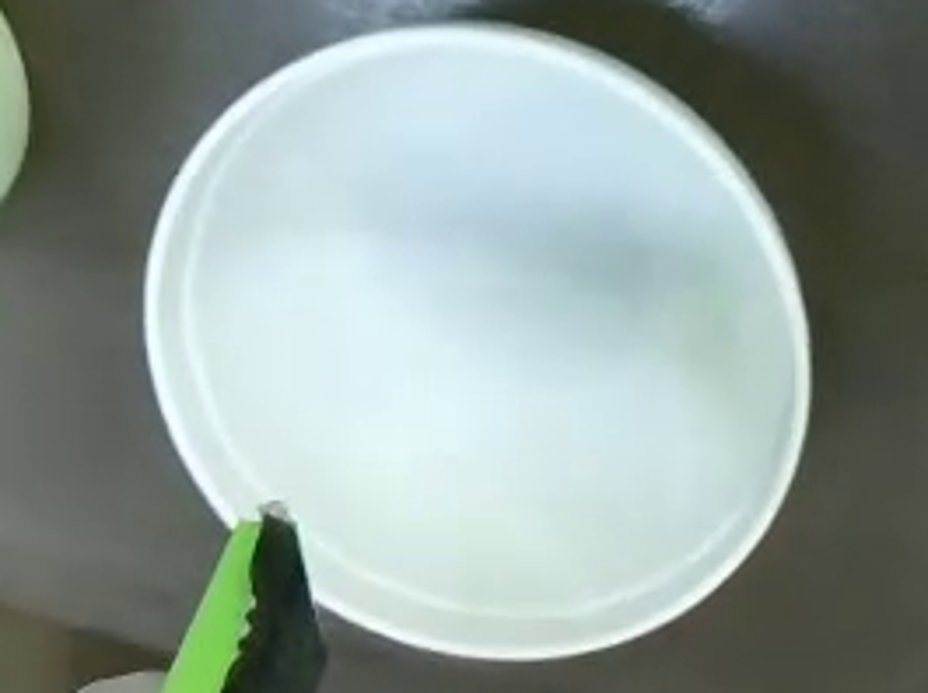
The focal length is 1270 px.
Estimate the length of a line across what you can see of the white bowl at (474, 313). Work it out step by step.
True size ≈ 11.2 cm
Edges: (225, 117), (742, 557)
Size in pixels = √((742 - 225)² + (557 - 117)²) = 679 px
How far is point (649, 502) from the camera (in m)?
0.238
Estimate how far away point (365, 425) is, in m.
0.239
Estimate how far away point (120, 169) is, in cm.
26.2
